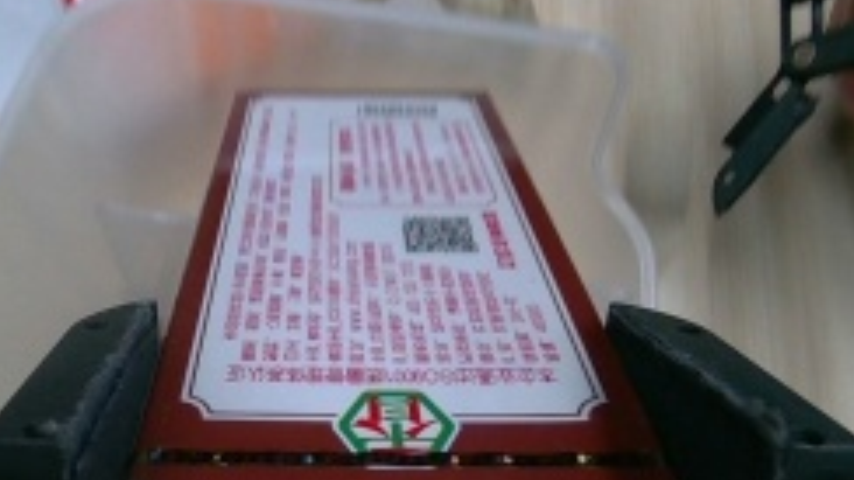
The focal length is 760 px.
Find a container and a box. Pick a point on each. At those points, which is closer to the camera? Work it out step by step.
Container: at (64, 247), depth ≈ 18.1 cm
Box: at (400, 471), depth ≈ 7.9 cm
Comparison: 7.9 < 18.1
Closer: box
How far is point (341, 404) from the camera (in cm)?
8.5
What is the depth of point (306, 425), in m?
0.083
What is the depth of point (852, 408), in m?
0.225
